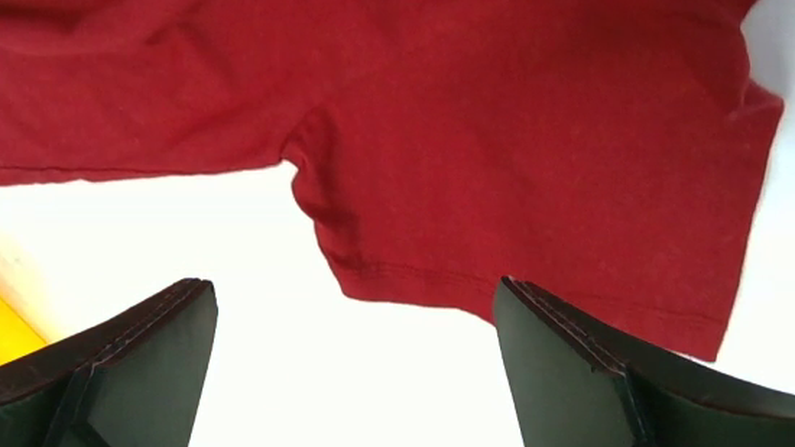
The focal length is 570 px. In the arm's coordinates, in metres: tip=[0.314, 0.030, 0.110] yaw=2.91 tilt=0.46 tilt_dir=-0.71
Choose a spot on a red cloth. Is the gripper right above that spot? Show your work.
Red cloth: pixel (492, 58)
Where the gripper would land: (454, 107)
Offset right in the picture ≈ 0.012 m
Offset up in the picture ≈ 0.022 m
Picture right, in the arm's axes = (cos(yaw), sin(yaw)) = (cos(2.91), sin(2.91)) = (-0.973, 0.230)
Picture up, in the arm's axes = (-sin(yaw), cos(yaw)) = (-0.230, -0.973)
Move = offset right * picture right + offset up * picture up = 0.012 * (-0.973, 0.230) + 0.022 * (-0.230, -0.973) = (-0.017, -0.019) m
Goal = tip + move = (0.314, 0.030) + (-0.017, -0.019) = (0.297, 0.011) m
Length of the move = sqrt((-0.017)^2 + (-0.019)^2) = 0.025 m
Lined up (within 0.02 m)? 0.025 >= 0.02, so no
